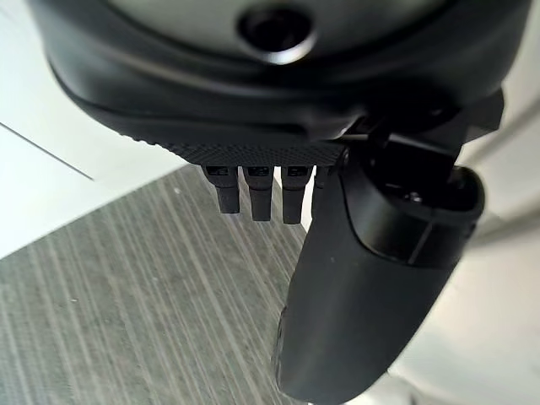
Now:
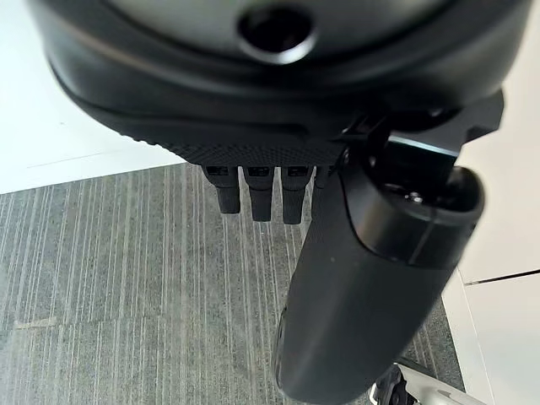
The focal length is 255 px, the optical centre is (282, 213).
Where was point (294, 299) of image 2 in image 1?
on the gripper
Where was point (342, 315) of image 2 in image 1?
on the gripper
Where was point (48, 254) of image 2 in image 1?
out of view
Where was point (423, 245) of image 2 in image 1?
on the gripper
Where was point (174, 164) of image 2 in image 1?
[41, 235]
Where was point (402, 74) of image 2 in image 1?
on the gripper
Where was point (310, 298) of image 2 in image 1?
on the gripper
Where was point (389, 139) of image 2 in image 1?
on the gripper
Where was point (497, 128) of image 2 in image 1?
on the gripper
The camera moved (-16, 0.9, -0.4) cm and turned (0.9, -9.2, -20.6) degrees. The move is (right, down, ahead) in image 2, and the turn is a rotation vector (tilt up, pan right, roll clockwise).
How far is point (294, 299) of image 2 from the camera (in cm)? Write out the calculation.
Same point in image 1: it moves with the camera, so can't triangulate
Depth by eye ≈ 8.6 cm
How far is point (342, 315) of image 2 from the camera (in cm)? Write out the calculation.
Same point in image 1: it moves with the camera, so can't triangulate
Depth by eye ≈ 7.0 cm
